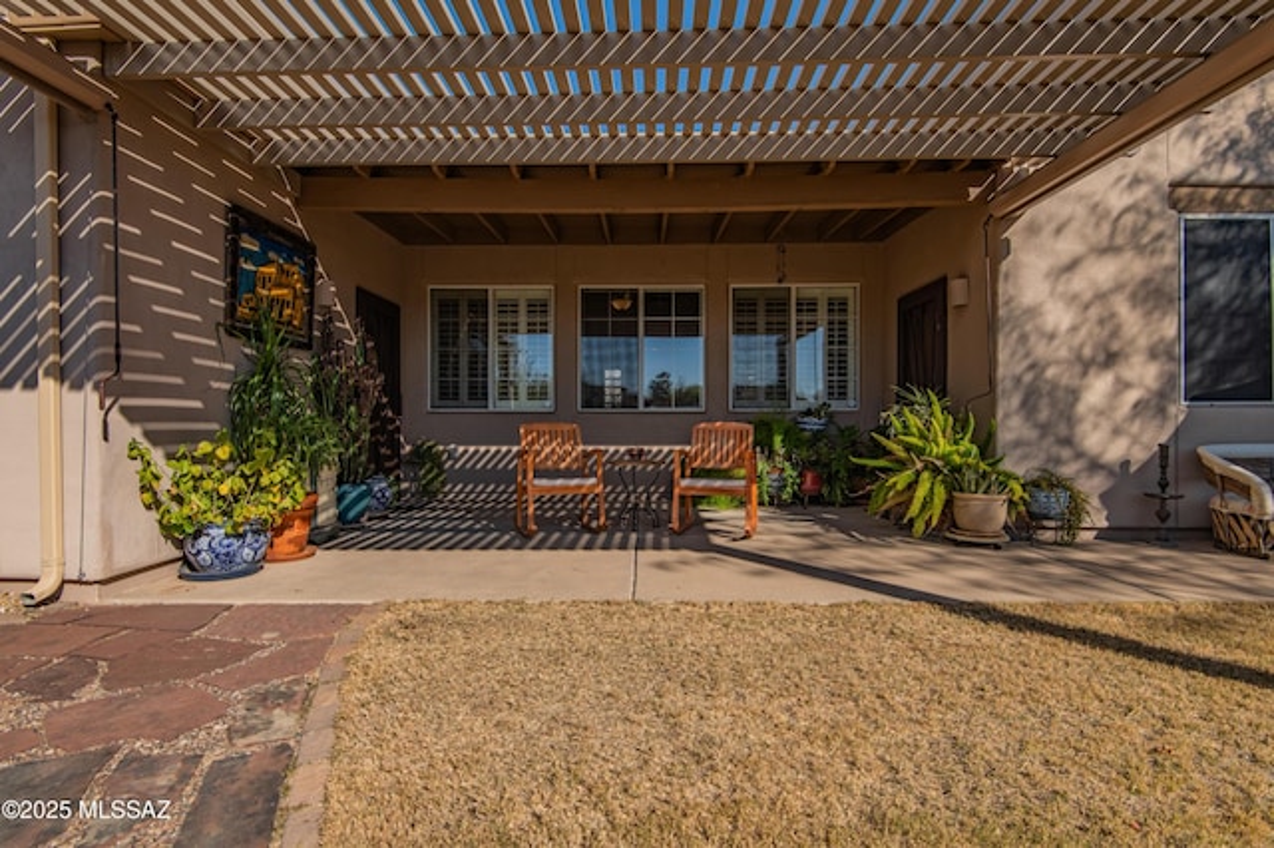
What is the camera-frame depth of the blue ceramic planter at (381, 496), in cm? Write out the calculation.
Opposite edges: (378, 474), (383, 513)
Physical size across the line of sight ≈ 35.3 cm
Size in the image = √((383 - 378)² + (513 - 474)²) = 39 px
Focal length ≈ 680 px
Depth = focal length · physical size / size in the image = 680 · 35.3 / 39 = 615.5 cm
